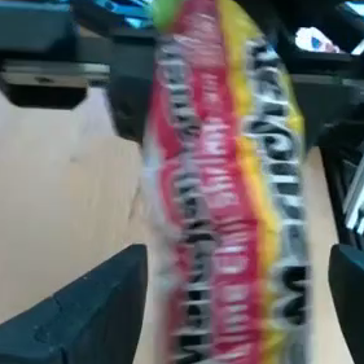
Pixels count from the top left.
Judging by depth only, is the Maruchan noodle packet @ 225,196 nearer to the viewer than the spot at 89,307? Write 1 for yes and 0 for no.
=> 0
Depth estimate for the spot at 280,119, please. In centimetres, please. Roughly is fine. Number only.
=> 12
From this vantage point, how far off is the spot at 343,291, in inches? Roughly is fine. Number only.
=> 4
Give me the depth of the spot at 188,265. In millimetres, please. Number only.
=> 106
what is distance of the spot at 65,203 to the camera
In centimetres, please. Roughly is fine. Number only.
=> 26
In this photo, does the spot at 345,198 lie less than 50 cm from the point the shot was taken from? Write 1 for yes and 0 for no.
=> 1
